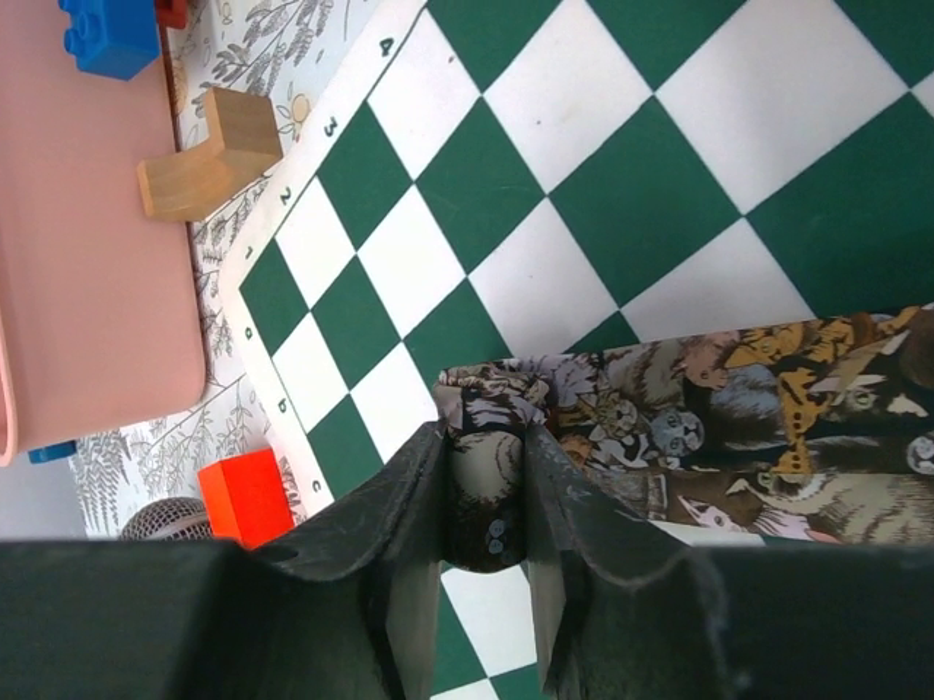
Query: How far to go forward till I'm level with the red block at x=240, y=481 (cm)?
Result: 4.7 cm
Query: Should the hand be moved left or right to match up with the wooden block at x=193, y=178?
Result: Left
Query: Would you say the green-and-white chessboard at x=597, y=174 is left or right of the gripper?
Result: Right
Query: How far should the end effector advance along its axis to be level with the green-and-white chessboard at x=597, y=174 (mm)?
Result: 57 mm
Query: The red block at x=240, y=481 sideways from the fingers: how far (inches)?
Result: Left: 4.1 in
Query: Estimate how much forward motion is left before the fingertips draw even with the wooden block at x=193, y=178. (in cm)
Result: 15.0 cm
